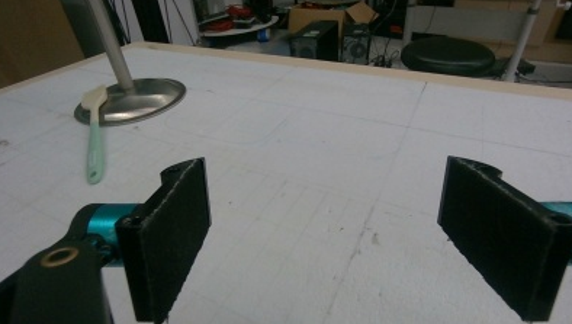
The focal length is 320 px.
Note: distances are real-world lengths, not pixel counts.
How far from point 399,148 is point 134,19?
1.45m

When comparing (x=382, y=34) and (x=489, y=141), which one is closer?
(x=489, y=141)

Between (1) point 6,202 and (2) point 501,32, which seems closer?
(1) point 6,202

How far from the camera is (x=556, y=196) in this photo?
0.24 metres

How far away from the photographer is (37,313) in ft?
0.15

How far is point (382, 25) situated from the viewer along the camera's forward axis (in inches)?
94.93

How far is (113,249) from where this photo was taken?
2.78 inches

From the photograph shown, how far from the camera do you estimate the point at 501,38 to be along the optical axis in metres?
1.59

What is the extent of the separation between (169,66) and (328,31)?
4.641 ft

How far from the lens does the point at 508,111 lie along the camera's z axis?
348 millimetres

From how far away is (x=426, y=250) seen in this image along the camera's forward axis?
0.690 ft

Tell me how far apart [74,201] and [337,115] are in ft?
0.91

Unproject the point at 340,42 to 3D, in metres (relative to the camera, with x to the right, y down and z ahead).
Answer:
(0.329, -0.717, 1.897)

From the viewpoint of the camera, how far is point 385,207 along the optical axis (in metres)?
0.24

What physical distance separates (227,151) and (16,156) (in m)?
0.24

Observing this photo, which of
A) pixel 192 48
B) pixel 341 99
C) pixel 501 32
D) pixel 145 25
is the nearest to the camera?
pixel 341 99

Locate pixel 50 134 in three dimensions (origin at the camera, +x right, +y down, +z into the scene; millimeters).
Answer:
(-285, -33, 384)

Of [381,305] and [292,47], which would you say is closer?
[381,305]

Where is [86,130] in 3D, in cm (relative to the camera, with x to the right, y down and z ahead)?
(-24.3, -3.9, 38.6)

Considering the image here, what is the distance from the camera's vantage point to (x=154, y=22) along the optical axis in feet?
4.67

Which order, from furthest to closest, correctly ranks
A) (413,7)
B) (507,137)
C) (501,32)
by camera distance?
(413,7), (501,32), (507,137)

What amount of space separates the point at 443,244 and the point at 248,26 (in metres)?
3.02

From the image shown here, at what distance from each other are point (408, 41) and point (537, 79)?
803 millimetres
